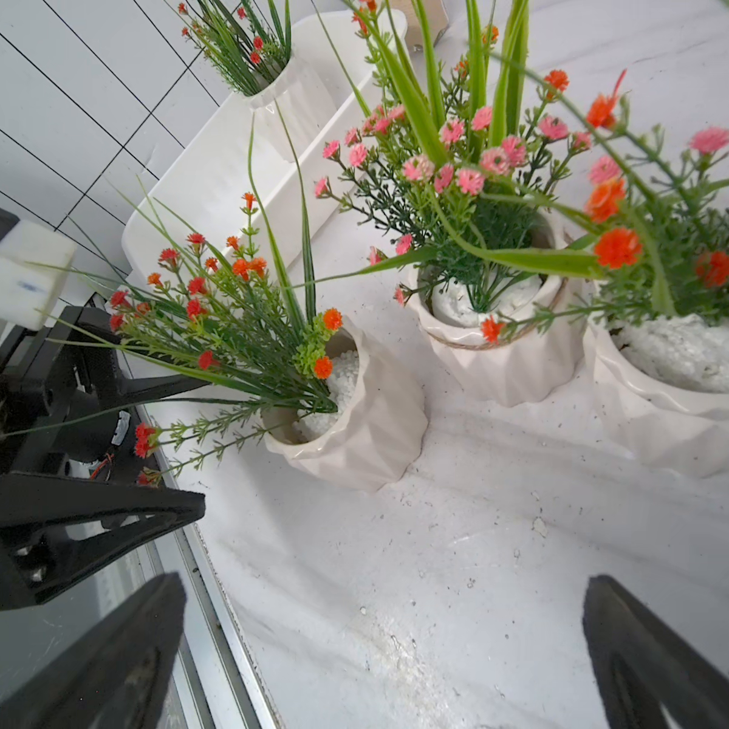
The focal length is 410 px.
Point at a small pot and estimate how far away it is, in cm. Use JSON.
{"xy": [363, 454], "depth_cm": 23.2}
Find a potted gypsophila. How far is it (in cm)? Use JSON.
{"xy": [448, 147], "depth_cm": 16.1}
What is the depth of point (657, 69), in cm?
30.7
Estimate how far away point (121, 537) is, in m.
0.20
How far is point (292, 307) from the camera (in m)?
0.21
